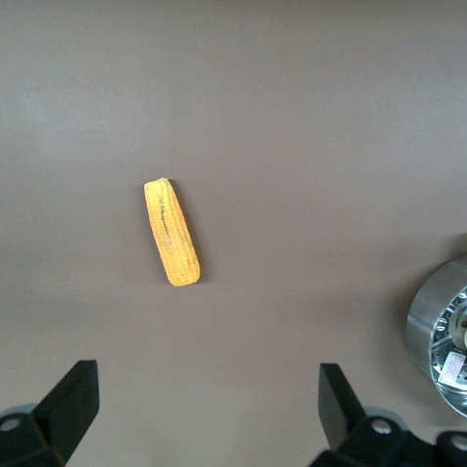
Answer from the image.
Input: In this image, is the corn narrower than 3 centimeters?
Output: nope
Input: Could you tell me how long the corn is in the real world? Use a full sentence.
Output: Based on the photo, the length of the corn is estimated at 14.9 centimeters.
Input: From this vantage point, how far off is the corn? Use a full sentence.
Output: The depth of the corn is 51.4 centimeters.
